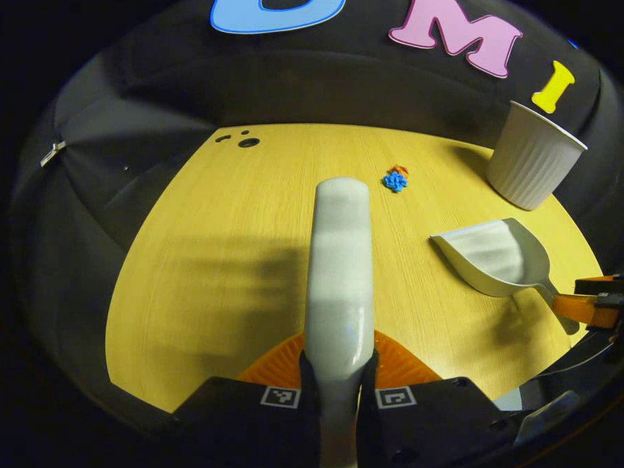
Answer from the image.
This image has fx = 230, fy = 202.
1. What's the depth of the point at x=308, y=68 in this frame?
around 38 cm
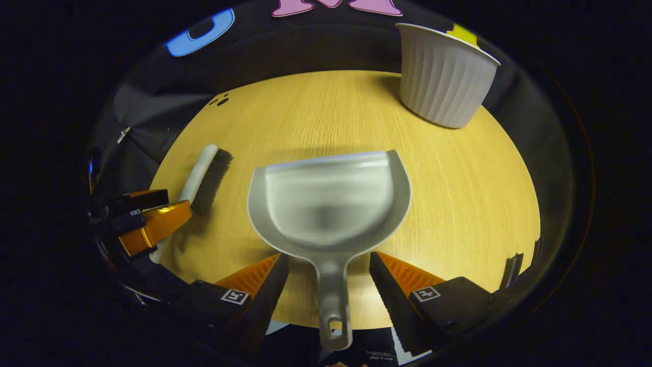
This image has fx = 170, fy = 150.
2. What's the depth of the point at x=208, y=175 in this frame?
around 24 cm
